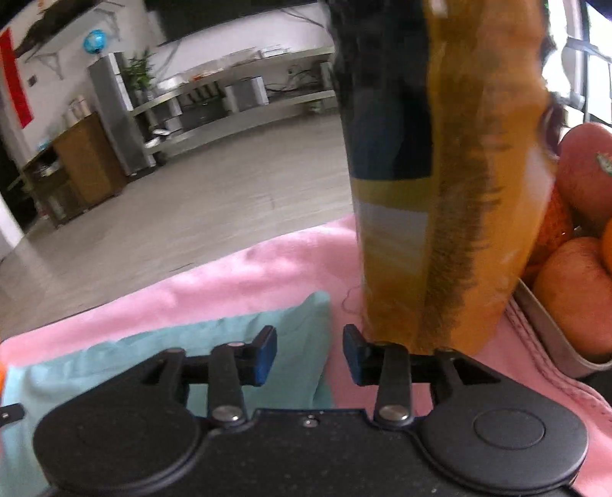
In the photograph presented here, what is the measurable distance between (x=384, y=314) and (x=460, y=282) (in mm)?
55

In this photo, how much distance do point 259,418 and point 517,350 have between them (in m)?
0.17

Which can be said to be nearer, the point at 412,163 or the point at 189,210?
the point at 412,163

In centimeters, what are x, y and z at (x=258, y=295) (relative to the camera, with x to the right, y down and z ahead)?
(-4.2, 2.4, 21.9)

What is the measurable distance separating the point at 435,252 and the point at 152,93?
2.03 meters

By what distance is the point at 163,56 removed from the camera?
1.29 meters

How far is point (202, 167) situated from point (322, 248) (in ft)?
4.94

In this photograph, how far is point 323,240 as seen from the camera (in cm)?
24.3

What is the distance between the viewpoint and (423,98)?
7.0 centimetres

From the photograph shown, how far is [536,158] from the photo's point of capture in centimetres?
7.1

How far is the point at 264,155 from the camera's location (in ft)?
4.64

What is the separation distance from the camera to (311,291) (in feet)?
0.70

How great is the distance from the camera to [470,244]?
9.6cm

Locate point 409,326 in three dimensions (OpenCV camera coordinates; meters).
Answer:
(0.052, 0.033, 0.145)

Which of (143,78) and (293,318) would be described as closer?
(293,318)

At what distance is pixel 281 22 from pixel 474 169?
2.00 metres

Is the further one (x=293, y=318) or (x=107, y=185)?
(x=107, y=185)

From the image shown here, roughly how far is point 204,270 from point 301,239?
0.301 feet

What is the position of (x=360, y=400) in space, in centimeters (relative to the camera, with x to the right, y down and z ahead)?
(2.8, 7.8, 15.0)

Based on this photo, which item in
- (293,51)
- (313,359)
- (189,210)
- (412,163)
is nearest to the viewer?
(412,163)

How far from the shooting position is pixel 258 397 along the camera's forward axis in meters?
0.16

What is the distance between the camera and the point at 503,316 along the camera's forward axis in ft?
0.52

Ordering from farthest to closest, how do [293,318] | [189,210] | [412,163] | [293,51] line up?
[293,51]
[189,210]
[293,318]
[412,163]
